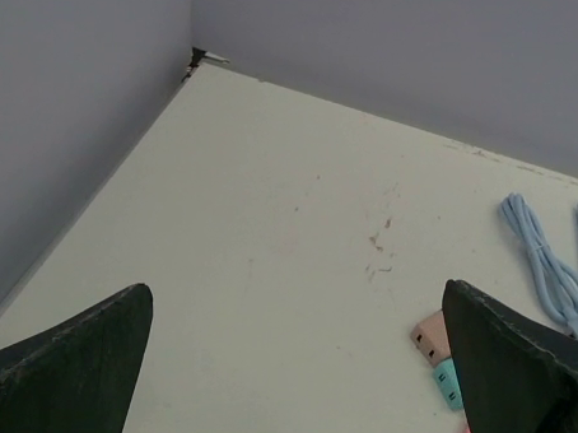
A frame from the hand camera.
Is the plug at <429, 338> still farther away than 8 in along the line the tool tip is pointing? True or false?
False
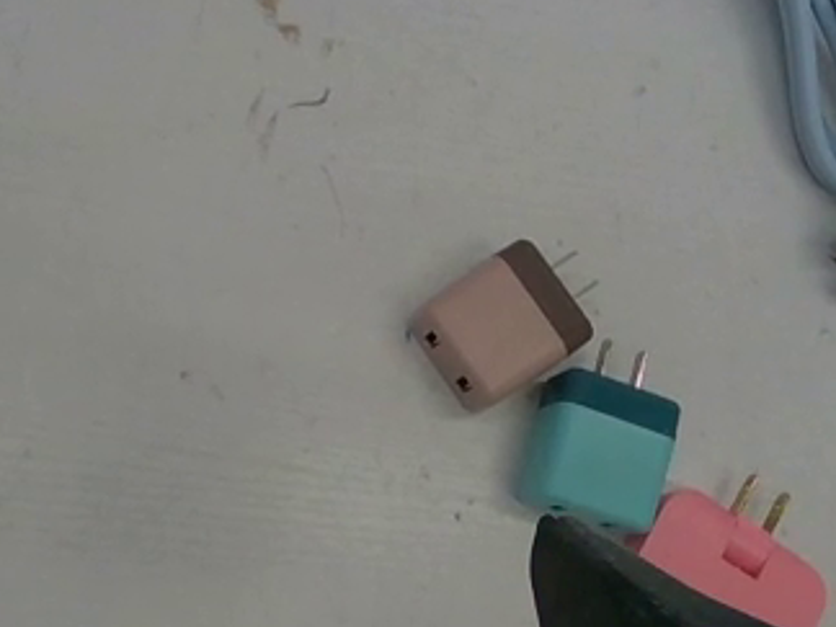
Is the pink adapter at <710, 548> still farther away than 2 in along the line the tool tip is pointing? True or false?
True
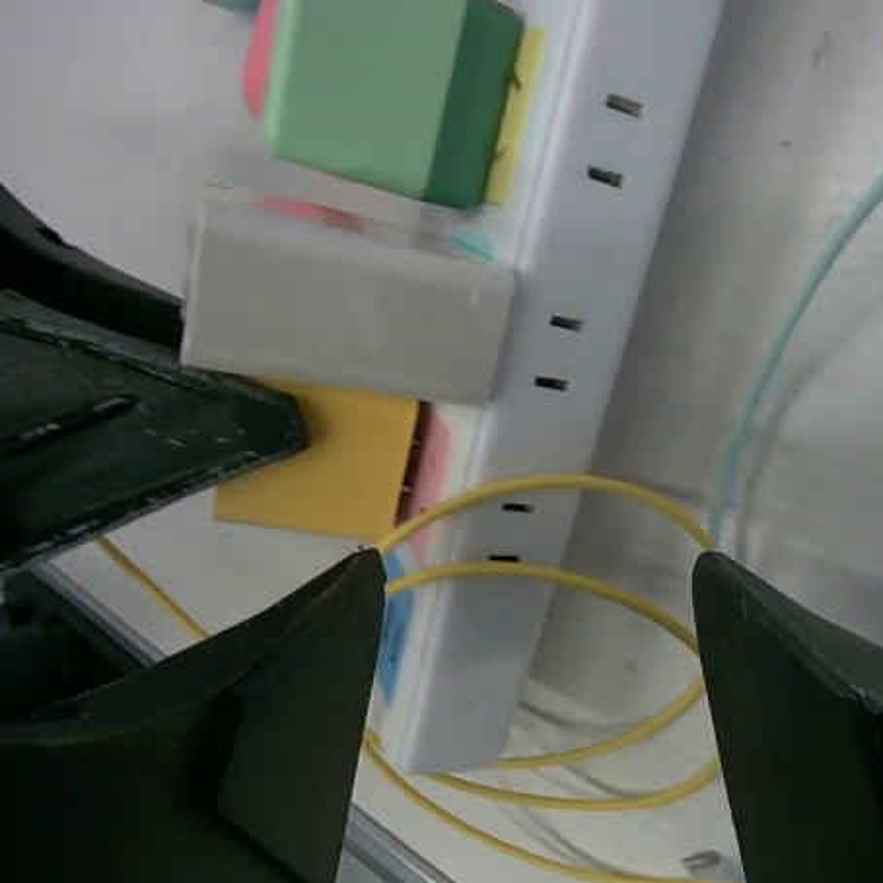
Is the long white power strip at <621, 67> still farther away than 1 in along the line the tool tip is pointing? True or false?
True
